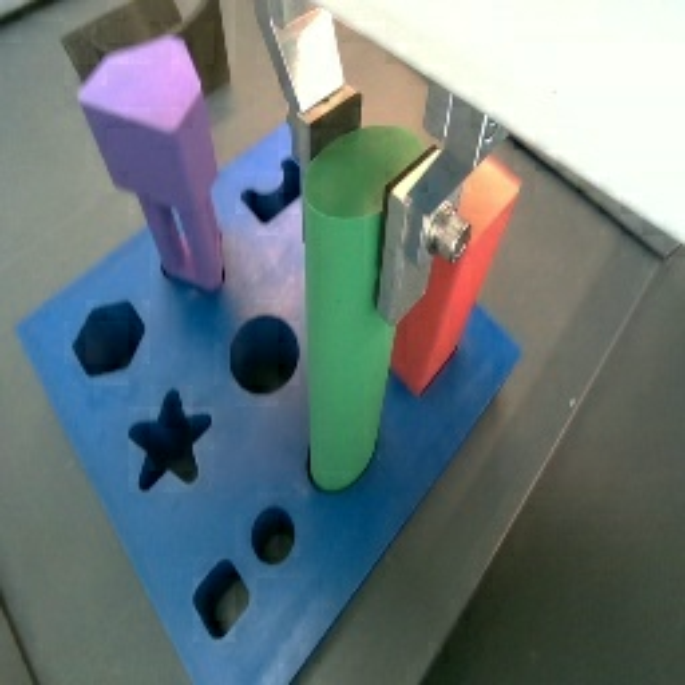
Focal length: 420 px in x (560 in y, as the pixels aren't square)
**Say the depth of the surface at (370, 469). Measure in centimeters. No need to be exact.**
About 24 cm.

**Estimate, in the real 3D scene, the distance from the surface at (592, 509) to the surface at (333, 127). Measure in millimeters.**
About 201 mm.

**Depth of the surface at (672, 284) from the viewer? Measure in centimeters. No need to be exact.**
About 31 cm.

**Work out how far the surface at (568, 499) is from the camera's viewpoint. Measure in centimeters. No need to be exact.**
About 24 cm.

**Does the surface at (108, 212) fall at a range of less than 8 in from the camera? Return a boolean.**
False

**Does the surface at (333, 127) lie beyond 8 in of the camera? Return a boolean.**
False

